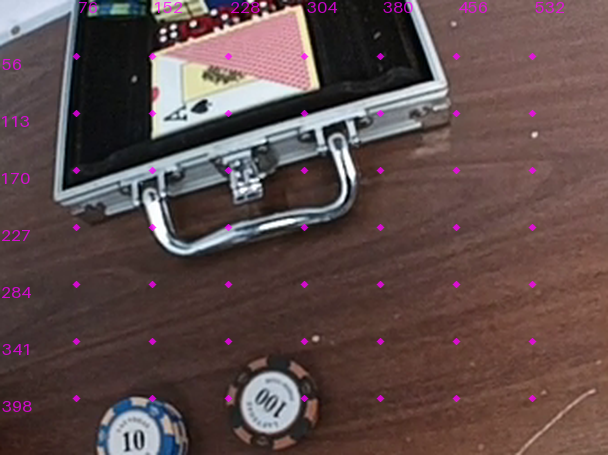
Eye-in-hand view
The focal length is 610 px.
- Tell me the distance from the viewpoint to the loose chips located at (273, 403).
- 25.0 centimeters
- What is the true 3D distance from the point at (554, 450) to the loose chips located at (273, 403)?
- 12.0 centimeters
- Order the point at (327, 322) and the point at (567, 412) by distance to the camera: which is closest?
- The point at (567, 412)
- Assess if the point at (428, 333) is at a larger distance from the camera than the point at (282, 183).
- No
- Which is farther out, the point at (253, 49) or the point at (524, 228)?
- The point at (253, 49)
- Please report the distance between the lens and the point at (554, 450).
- 22.1 centimeters
